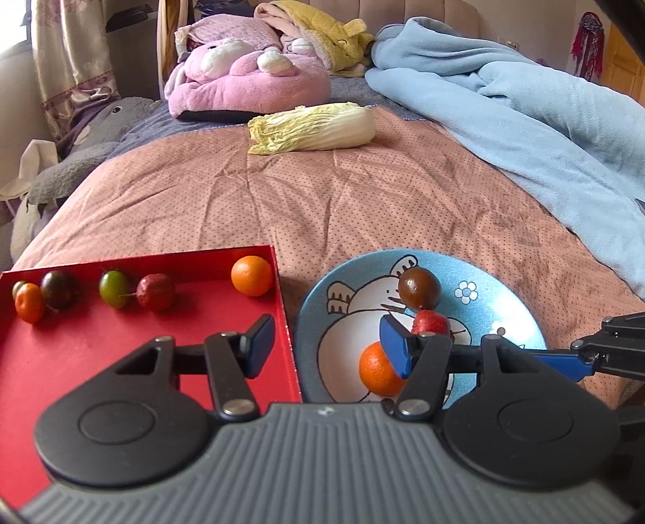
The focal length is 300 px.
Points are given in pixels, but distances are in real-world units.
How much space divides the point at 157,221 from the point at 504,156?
530mm

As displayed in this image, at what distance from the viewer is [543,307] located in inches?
10.09

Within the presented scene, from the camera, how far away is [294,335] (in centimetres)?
19.8

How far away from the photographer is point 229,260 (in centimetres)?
25.4

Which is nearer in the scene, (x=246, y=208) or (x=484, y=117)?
(x=246, y=208)

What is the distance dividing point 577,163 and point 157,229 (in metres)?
0.62

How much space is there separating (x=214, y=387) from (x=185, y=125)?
0.64m

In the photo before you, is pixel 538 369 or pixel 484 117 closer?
pixel 538 369

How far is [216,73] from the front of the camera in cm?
53.3

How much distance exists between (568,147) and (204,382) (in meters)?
0.59

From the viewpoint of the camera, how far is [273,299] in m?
0.25

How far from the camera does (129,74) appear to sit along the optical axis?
1085 millimetres

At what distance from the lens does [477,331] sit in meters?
0.24

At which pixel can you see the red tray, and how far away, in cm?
[101, 355], 18.1 cm

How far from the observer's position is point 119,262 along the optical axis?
22.7 cm

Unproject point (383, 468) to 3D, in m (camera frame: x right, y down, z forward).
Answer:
(0.009, 0.038, 0.041)

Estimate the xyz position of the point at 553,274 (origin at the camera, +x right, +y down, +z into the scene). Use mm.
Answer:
(261, 30, 276)

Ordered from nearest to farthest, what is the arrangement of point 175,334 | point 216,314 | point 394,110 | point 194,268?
point 175,334
point 216,314
point 194,268
point 394,110
